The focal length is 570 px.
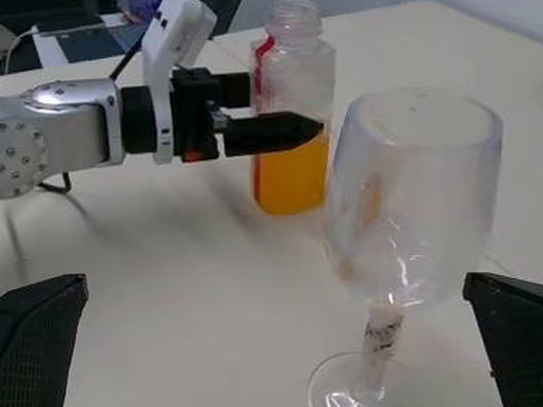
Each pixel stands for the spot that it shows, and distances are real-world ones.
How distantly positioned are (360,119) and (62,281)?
160mm

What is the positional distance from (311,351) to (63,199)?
254 millimetres

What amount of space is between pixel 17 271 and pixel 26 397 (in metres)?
0.36

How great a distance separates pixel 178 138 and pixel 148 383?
168mm

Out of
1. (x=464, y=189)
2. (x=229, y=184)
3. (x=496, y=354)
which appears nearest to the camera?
(x=496, y=354)

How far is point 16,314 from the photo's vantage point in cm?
7.1

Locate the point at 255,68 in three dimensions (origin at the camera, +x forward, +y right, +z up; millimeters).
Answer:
(400, -12, 94)

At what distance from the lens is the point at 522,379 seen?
8.8cm

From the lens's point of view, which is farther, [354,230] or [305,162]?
[305,162]

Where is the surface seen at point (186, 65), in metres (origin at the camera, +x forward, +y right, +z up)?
(0.380, -0.057, 0.092)

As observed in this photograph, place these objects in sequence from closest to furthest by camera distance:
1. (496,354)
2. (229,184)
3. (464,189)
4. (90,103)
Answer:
(496,354)
(464,189)
(90,103)
(229,184)

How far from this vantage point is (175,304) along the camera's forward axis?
0.37 m

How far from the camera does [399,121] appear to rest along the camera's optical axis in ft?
0.75

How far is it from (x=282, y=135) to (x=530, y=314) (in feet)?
1.06

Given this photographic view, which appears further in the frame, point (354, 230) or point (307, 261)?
point (307, 261)

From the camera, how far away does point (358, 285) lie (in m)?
0.24

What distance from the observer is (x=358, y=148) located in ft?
0.72

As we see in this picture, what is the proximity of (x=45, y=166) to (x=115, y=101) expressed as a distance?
0.06 metres

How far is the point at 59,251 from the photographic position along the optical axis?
41.2 cm

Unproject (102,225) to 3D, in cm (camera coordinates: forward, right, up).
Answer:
(44.1, -13.5, -1.8)

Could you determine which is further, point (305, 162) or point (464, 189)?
point (305, 162)

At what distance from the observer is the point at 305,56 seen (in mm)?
393

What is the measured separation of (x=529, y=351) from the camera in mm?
86
